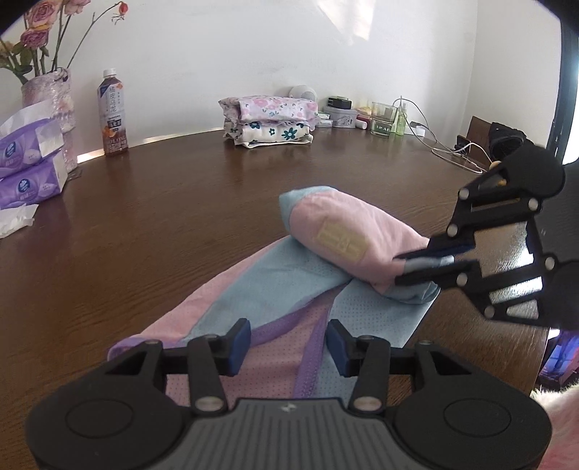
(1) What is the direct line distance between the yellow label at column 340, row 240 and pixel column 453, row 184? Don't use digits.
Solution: Forty-four centimetres
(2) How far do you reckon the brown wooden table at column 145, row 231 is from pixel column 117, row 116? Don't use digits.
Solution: Forty-two centimetres
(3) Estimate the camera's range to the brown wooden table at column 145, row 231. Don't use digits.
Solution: Twenty-six centimetres
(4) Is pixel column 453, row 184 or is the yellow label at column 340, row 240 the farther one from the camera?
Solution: Pixel column 453, row 184
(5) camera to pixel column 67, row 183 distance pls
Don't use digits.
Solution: Thirty-seven centimetres
